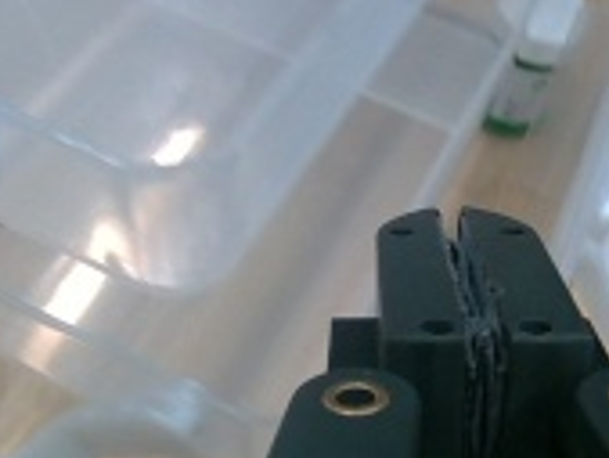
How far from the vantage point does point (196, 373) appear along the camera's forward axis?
27.3 cm

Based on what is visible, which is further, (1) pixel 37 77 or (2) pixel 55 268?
(1) pixel 37 77

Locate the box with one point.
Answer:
[77,128]

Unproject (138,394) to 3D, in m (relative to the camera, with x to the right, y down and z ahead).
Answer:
(-0.054, 0.055, 0.264)

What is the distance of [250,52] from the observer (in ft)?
1.168

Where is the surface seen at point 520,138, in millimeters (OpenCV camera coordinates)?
(98, -40, 347)

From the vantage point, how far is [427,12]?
0.388 m

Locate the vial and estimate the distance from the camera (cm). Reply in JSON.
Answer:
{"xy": [531, 55], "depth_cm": 30.8}

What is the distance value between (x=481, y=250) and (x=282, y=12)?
0.278 metres

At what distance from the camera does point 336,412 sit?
0.076 meters

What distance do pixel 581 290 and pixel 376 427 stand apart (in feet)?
0.521

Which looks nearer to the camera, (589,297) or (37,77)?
(589,297)

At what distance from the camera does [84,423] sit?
25.5 centimetres

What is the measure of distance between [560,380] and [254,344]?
20.4cm

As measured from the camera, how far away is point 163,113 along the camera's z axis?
13.17 inches

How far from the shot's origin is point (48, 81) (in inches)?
13.35

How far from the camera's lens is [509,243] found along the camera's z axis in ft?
0.378

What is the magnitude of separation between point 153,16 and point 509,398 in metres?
0.314

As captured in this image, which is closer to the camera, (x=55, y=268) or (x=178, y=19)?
(x=55, y=268)
